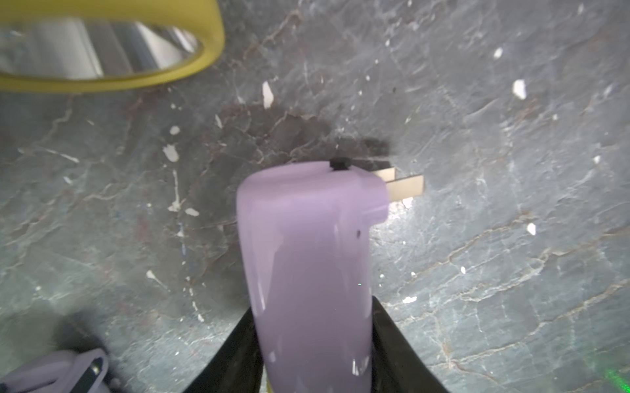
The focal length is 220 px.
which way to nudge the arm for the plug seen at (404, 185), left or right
right
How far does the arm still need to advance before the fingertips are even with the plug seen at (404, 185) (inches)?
0.4 inches
